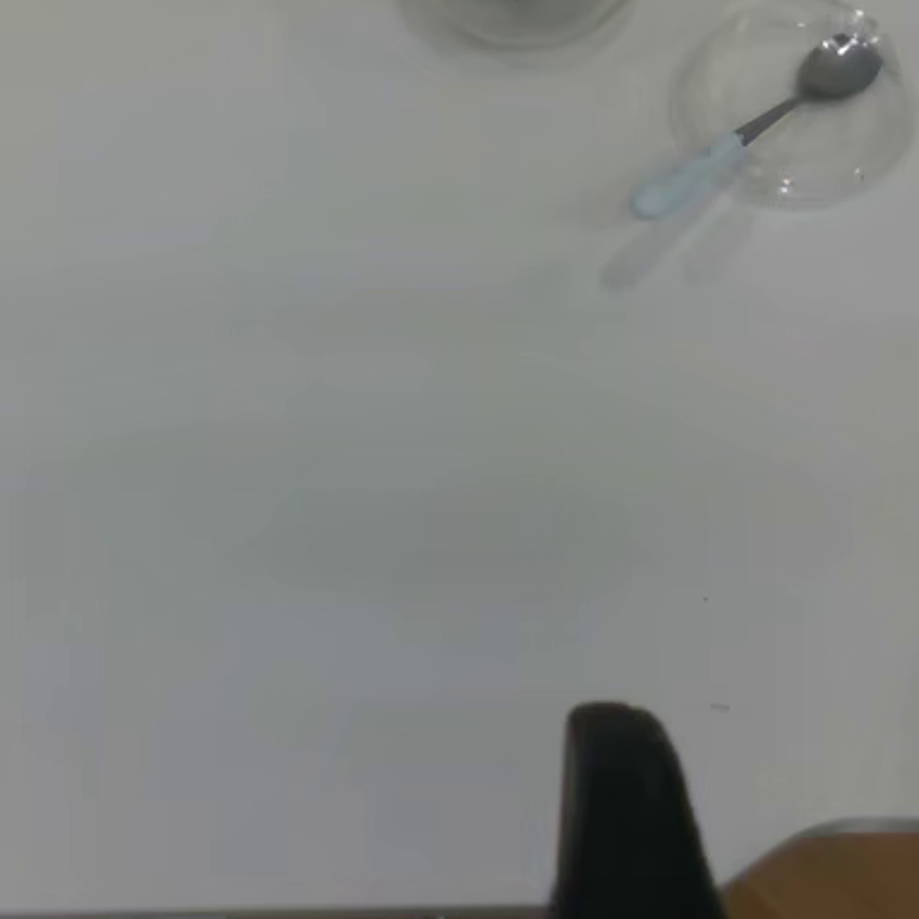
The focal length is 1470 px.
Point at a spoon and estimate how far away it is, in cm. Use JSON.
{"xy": [841, 68], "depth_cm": 56.9}
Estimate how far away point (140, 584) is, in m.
0.507
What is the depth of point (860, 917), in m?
1.161
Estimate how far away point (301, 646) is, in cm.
49.5
